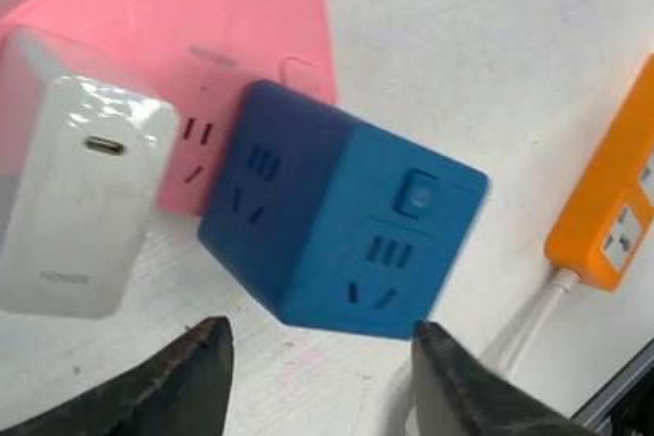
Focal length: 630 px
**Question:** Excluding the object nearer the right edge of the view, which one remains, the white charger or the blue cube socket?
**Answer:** the white charger

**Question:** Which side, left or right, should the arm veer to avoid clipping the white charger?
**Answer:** right

